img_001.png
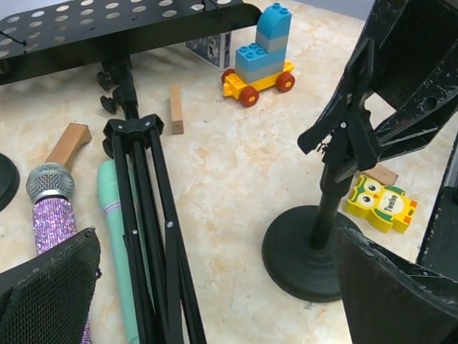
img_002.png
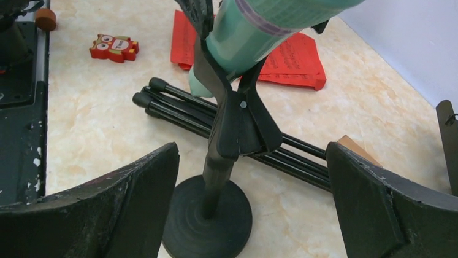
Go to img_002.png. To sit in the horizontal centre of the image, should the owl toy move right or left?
right
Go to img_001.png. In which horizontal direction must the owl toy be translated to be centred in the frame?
left
